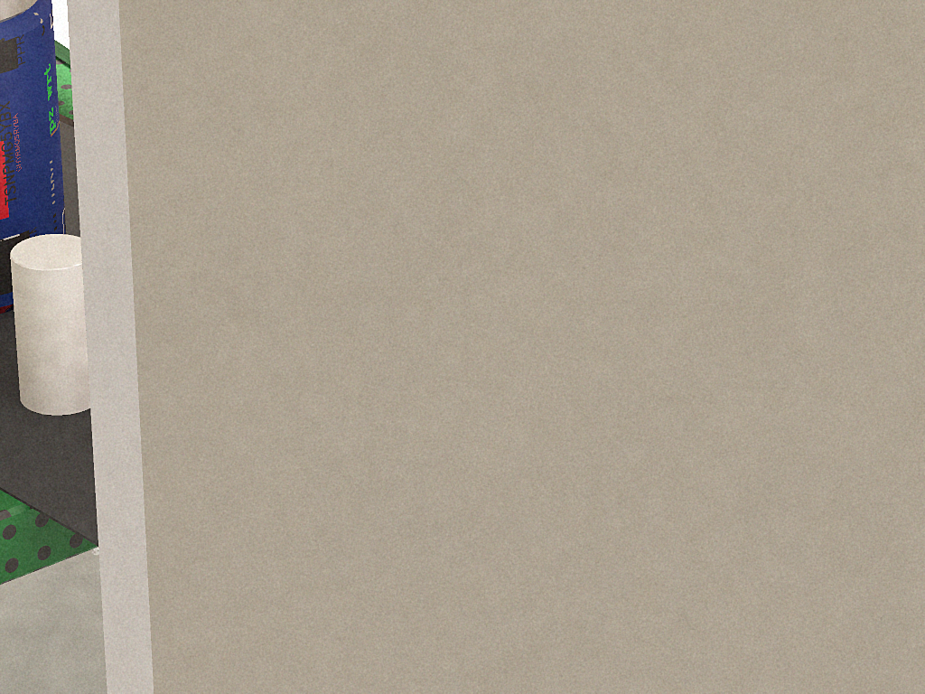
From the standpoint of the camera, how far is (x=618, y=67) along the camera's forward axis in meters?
0.783

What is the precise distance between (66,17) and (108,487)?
0.828 metres

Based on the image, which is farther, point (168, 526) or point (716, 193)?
point (716, 193)

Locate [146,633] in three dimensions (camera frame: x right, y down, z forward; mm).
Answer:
(-72, 65, 753)

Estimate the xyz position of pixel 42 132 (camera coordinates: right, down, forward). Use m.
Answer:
(-0.162, -0.083, 1.273)

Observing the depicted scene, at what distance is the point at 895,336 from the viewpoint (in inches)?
34.99

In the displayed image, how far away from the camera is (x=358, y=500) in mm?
779

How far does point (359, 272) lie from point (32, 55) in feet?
1.741

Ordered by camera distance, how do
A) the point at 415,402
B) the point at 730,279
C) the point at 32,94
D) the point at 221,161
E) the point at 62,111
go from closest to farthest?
the point at 221,161
the point at 415,402
the point at 730,279
the point at 32,94
the point at 62,111

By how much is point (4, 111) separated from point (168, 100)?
567 mm

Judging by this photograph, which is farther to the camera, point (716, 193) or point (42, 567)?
point (42, 567)

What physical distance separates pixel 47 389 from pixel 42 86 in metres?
0.127

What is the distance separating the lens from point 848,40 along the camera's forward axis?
833mm

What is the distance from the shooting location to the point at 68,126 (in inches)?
56.66

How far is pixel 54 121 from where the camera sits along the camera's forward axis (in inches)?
50.54

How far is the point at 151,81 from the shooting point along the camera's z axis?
27.33 inches

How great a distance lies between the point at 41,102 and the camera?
1268 mm
